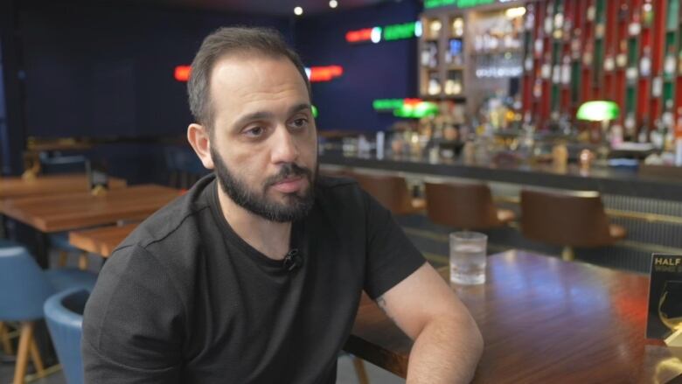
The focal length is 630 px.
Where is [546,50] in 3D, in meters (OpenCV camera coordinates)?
(2.76, -1.90, 8.38)

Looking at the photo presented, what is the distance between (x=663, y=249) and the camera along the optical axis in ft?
12.8

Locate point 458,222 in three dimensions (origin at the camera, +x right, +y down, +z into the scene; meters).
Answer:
(0.79, 0.21, 4.22)

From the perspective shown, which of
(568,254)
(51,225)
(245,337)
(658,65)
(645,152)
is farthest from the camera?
(658,65)

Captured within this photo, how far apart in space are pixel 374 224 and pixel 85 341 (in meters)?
0.73

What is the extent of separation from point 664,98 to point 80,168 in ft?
21.6

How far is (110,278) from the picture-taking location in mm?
1259

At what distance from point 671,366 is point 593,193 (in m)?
2.86

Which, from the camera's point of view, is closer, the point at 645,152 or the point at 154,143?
the point at 645,152

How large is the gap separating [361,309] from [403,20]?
8.91m

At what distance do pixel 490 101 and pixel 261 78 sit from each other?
8061 millimetres

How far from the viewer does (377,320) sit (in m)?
1.62

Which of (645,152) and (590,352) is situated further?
(645,152)

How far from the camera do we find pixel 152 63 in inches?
401

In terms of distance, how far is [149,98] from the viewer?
33.6 ft

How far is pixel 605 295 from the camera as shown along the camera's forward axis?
180 centimetres

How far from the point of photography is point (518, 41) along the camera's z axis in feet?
28.3

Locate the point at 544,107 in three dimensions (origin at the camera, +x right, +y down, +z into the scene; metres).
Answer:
(2.76, -1.15, 8.50)

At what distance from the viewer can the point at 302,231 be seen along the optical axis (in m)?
1.52

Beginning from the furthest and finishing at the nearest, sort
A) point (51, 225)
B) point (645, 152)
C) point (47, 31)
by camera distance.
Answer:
point (47, 31) > point (645, 152) > point (51, 225)

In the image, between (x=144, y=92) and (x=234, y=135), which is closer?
(x=234, y=135)

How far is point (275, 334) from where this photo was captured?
1.35 metres

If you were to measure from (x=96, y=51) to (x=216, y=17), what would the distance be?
6.97ft
